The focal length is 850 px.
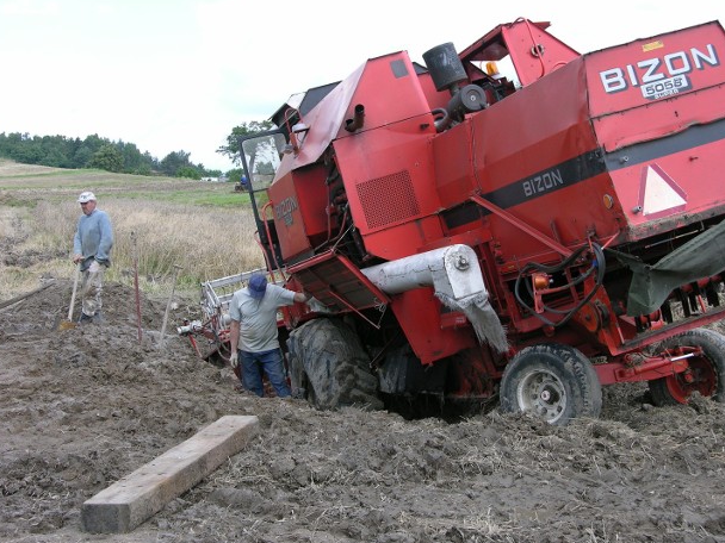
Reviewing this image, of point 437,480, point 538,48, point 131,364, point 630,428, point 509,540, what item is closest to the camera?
point 509,540

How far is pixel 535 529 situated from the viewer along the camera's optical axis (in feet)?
12.4

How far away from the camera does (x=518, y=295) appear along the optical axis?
597 centimetres

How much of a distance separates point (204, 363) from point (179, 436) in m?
4.02

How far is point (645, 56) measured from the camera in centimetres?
569

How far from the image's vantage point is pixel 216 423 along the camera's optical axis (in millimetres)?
5637

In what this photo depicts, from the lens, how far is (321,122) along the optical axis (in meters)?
7.72

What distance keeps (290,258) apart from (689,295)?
153 inches

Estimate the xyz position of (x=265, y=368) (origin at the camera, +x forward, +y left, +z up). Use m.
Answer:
(9.11, 1.05, -1.05)

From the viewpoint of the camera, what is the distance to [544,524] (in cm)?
387

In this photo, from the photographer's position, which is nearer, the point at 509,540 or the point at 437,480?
the point at 509,540

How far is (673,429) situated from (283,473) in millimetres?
2560

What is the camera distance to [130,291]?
1445 cm

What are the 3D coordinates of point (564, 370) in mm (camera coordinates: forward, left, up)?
(5734, -1370, -675)

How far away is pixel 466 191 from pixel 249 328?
3278 mm

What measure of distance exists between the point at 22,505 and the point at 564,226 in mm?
3796

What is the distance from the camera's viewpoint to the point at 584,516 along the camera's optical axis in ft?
12.9

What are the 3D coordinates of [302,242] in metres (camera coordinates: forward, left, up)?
(8.02, 0.57, 0.28)

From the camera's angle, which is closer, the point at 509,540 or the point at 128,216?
the point at 509,540

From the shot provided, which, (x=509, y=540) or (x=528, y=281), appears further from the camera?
(x=528, y=281)

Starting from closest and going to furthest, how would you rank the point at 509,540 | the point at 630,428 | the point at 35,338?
1. the point at 509,540
2. the point at 630,428
3. the point at 35,338

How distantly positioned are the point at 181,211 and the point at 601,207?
915 inches

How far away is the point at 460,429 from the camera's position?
550 cm
